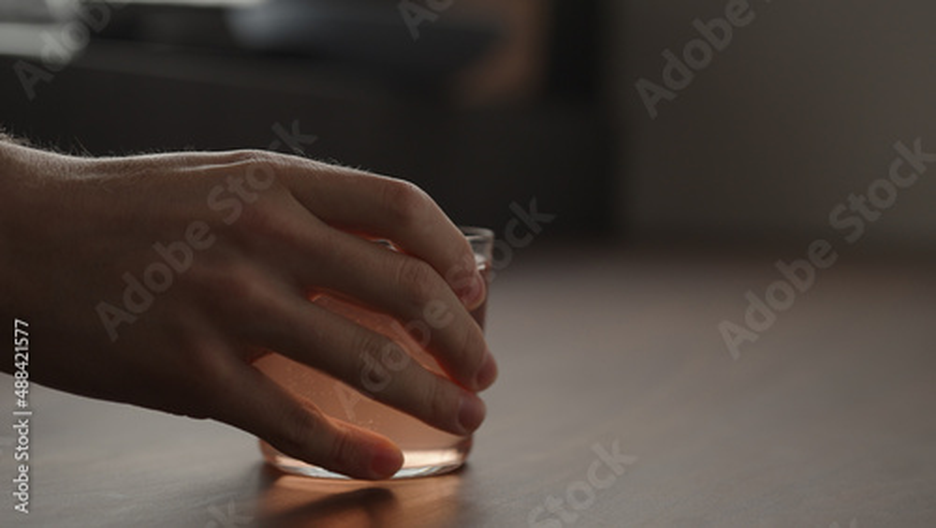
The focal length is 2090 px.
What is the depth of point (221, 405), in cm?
69.6
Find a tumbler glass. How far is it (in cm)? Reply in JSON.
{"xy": [369, 410], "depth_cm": 74.3}
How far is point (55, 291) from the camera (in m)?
0.674
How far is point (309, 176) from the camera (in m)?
0.695
